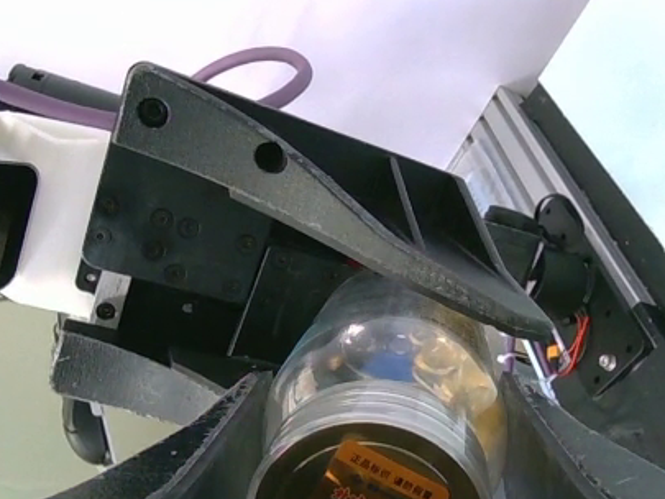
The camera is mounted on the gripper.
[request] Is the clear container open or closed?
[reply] It is closed, with its end covered.
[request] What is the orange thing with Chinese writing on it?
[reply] It is a sticker label on the end of the clear container.
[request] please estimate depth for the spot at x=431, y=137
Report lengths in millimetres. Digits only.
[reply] 811
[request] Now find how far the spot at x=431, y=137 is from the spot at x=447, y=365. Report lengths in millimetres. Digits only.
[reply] 709
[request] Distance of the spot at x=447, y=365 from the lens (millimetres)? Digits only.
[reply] 128
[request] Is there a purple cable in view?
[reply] Yes, at the upper left.
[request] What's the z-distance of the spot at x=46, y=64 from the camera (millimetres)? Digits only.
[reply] 713
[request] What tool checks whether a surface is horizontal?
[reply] A spirit level.
